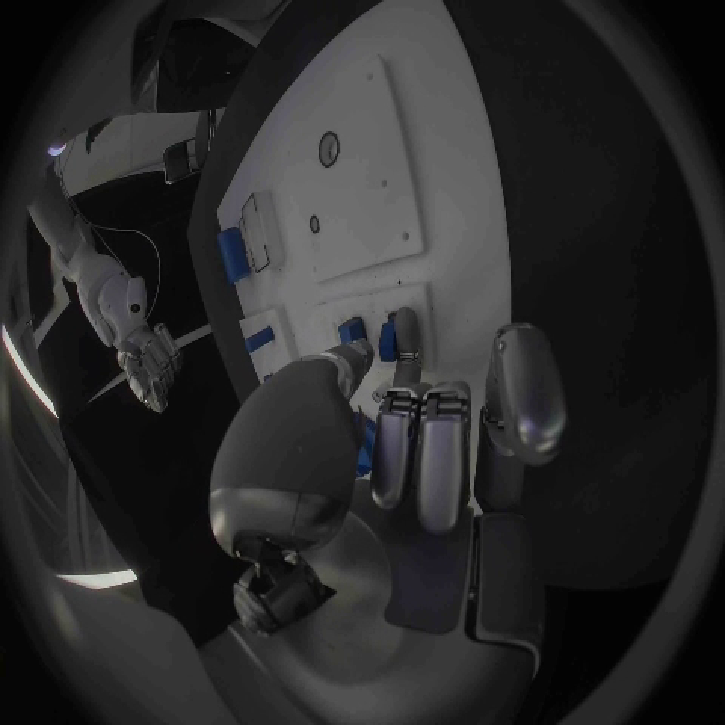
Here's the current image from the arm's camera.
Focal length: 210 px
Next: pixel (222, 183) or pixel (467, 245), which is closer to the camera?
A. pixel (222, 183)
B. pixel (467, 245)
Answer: B. pixel (467, 245)
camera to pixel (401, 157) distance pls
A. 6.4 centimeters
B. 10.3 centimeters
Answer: B. 10.3 centimeters
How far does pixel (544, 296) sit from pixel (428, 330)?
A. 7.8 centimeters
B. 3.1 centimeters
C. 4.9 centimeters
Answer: A. 7.8 centimeters
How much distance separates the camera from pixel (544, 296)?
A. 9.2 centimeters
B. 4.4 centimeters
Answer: A. 9.2 centimeters
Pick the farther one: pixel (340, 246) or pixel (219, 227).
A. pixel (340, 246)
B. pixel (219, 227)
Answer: B. pixel (219, 227)
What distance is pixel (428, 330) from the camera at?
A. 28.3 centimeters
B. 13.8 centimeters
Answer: B. 13.8 centimeters
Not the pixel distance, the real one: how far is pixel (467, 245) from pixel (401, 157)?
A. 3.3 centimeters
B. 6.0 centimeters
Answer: B. 6.0 centimeters
